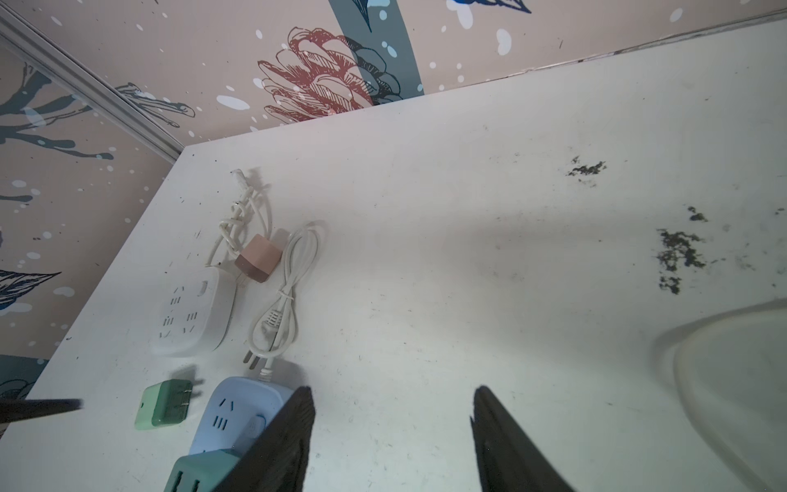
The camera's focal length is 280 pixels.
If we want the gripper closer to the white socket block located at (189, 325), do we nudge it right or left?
left

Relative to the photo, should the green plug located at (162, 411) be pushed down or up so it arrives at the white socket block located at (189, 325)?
up

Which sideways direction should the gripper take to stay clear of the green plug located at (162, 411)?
right

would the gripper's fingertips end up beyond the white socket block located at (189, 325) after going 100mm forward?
nope

